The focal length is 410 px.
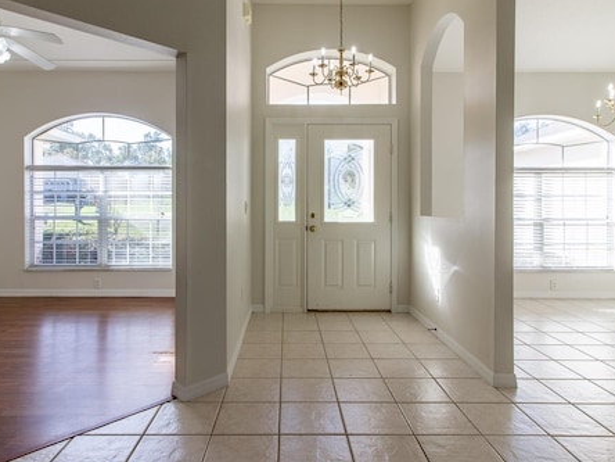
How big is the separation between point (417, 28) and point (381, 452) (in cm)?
427

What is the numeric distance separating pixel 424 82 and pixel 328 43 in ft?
4.02

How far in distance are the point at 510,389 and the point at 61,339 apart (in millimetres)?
3856

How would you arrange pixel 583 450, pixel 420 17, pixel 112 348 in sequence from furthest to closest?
pixel 420 17 → pixel 112 348 → pixel 583 450

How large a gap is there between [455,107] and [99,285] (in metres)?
5.43

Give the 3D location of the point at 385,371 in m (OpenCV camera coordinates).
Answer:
(0.59, 1.06, 3.22)

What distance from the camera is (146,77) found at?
217 inches

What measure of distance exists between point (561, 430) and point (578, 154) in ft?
15.9

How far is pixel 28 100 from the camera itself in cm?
536

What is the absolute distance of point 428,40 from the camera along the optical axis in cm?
428

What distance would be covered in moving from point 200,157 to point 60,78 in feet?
13.7

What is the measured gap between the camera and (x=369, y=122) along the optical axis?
4.93 meters

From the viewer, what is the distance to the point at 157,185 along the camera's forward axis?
18.8 ft

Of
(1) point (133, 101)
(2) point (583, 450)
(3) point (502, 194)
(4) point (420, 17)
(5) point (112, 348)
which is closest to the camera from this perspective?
(2) point (583, 450)

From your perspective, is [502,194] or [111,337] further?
[111,337]

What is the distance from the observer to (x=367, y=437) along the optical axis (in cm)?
229

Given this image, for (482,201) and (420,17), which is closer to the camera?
(482,201)

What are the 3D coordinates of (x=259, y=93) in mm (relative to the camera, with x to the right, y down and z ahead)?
(-580, -1646, 4812)

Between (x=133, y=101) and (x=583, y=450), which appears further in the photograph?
(x=133, y=101)

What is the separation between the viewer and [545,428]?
247 cm

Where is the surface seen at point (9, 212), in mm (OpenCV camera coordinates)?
(-4136, -254, 5407)

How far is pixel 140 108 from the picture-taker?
553cm

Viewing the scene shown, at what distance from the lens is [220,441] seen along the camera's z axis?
7.21 ft
